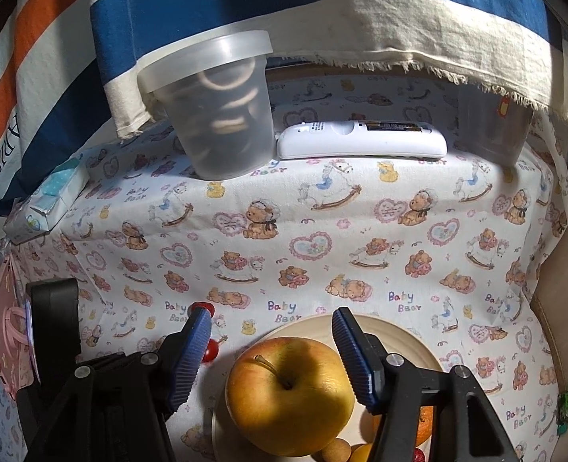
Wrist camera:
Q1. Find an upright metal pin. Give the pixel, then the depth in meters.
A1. no upright metal pin in this image

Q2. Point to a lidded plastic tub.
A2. (215, 106)

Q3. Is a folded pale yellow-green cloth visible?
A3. no

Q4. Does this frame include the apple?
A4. yes

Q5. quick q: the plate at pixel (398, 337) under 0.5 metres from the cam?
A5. yes

